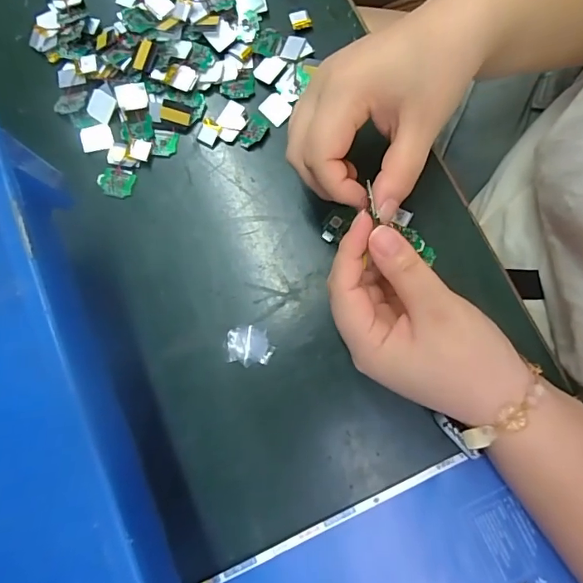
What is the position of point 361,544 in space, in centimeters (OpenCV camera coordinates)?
(4.4, 15.6, 29.4)

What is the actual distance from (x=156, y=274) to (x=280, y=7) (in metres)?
0.226

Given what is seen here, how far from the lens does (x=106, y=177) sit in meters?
0.335

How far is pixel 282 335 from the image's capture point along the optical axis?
316mm

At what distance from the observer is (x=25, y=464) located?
240 mm

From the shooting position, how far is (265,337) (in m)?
0.316

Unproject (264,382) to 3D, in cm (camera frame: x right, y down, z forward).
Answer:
(-1.8, 6.0, 31.1)

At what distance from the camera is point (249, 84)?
34.2 cm

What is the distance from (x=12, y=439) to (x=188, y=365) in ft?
0.353

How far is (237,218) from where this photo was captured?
0.332 metres

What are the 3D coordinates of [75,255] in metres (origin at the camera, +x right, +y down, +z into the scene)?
(-0.152, -0.026, 0.326)

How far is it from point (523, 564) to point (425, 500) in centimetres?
6.8

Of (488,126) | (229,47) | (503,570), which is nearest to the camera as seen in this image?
(503,570)

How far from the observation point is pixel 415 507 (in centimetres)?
29.7

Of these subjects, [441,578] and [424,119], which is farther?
[441,578]

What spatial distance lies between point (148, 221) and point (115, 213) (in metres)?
0.025

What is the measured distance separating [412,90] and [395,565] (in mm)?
279

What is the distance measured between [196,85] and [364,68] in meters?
0.159

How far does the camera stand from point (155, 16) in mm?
345

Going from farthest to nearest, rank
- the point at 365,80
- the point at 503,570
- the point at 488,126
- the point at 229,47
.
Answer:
the point at 488,126 → the point at 229,47 → the point at 503,570 → the point at 365,80

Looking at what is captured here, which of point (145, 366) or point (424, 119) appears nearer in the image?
point (424, 119)

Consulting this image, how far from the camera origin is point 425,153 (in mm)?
246

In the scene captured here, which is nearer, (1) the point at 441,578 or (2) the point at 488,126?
(1) the point at 441,578
